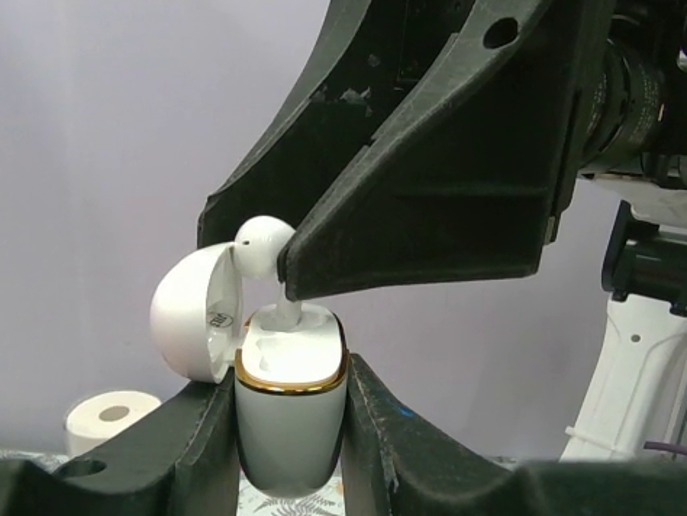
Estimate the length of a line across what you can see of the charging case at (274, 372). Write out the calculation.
Real size ≈ 5.0 cm
Edges: (191, 254), (336, 459)
Apparent size = √((336 - 191)² + (459 - 254)²) = 251 px
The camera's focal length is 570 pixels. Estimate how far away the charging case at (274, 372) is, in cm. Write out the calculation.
Distance from the camera = focal length × real size / apparent size = 570 × 5.0 / 251 = 11.4 cm
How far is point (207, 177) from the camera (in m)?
0.689
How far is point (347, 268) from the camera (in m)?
0.131
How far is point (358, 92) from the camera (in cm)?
17.1
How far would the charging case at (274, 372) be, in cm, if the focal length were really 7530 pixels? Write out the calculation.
Distance from the camera = focal length × real size / apparent size = 7530 × 5.0 / 251 = 150.0 cm
